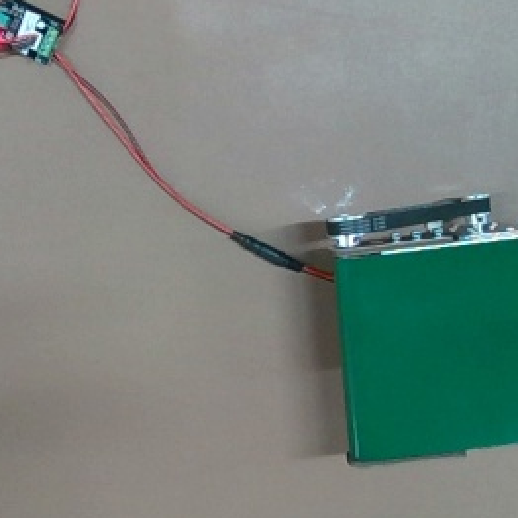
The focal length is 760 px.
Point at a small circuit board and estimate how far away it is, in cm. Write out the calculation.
Location: (22, 22)
Edge pixels: (14, 48), (35, 6)
Apparent size = √((35 − 14)² + (48 − 6)²) = 47 px
Physical size ≈ 3.4 cm
Depth = focal length × physical size / apparent size = 760 × 3.4 / 47 = 55.0 cm
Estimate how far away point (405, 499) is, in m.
0.62
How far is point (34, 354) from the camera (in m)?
0.60
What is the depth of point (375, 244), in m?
0.52
